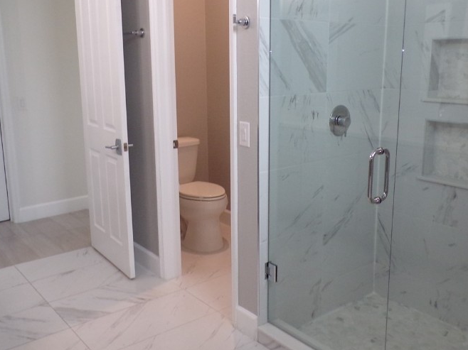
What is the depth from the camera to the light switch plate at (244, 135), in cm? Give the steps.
Edge pixels: (244, 121), (244, 147)
Physical size across the line of sight ≈ 13.2 cm
Apparent size = 147 − 121 = 26 px
Focal length ≈ 500 px
Distance from the camera = focal length × physical size / apparent size = 500 × 13.2 / 26 = 253.8 cm
